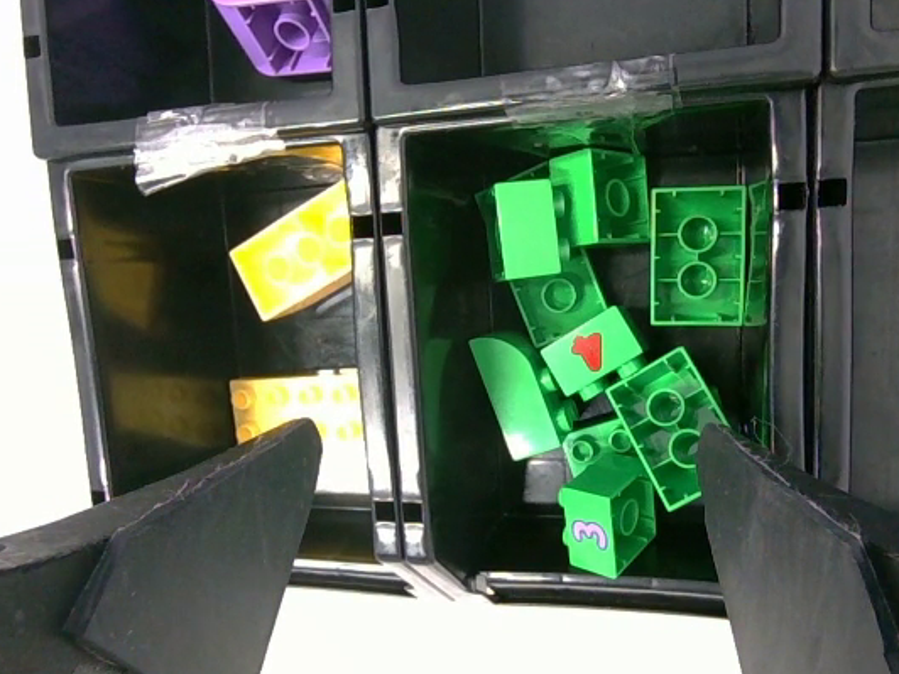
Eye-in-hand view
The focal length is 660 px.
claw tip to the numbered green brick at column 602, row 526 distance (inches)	3.5
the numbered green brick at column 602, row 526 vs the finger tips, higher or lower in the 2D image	lower
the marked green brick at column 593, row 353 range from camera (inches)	9.0
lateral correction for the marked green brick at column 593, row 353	right
